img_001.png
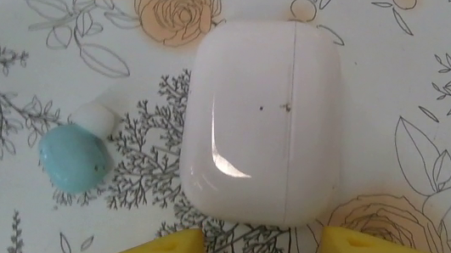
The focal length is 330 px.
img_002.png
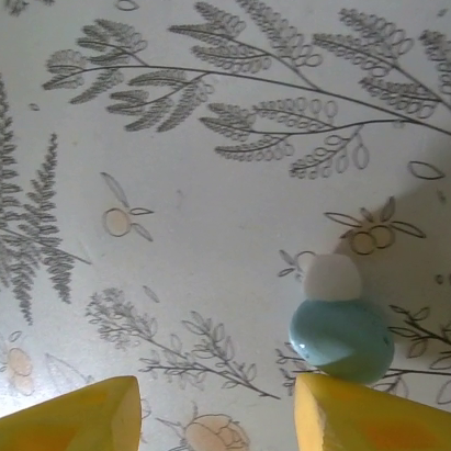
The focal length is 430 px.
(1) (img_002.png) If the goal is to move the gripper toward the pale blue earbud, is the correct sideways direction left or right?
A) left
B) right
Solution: B
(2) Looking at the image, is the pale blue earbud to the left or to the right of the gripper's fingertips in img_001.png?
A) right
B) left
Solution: B
